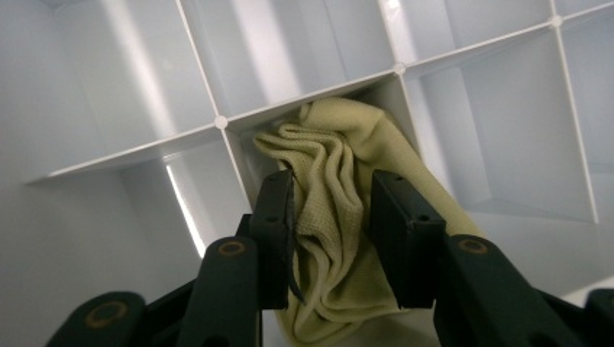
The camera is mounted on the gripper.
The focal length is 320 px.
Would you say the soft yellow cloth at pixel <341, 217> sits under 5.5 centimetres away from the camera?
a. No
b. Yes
a. No
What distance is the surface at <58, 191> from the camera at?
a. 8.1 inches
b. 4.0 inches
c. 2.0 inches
b. 4.0 inches
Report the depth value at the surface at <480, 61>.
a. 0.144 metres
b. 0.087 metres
a. 0.144 metres
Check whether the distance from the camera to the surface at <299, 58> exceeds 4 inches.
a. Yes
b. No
a. Yes
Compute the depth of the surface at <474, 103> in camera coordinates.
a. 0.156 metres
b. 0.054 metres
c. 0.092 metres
a. 0.156 metres
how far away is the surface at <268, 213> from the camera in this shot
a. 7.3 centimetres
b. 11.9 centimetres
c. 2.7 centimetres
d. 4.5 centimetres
a. 7.3 centimetres
